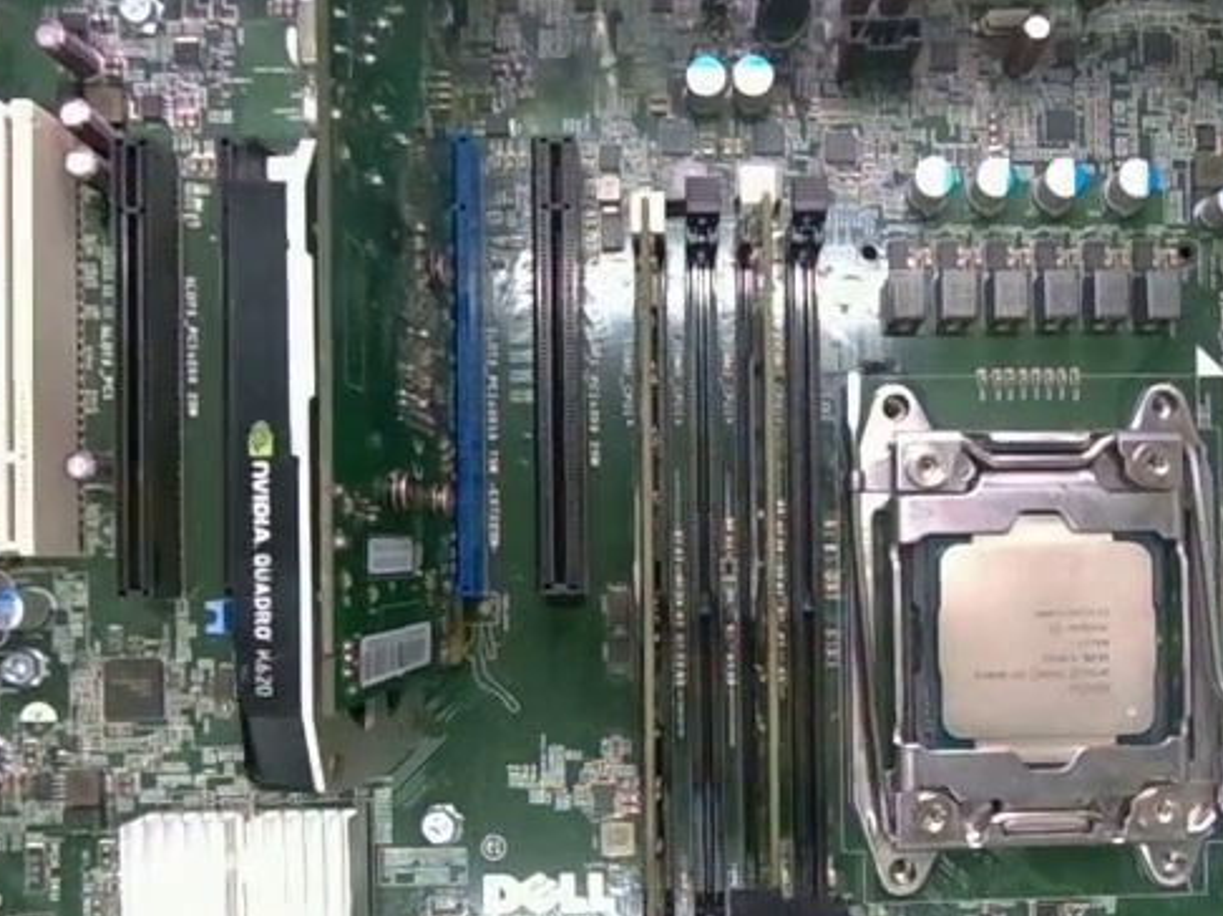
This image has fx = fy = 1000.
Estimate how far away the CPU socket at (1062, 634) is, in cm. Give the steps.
Real span ≈ 7.6 cm
Endpoints: (849, 634), (1219, 634)
Span in the image = 1219 - 849 = 370 px
Distance from the camera = focal length × real span / span in the image = 1000 × 7.6 / 370 = 20.5 cm
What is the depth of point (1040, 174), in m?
0.205
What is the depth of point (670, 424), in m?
0.201
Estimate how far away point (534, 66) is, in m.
0.202
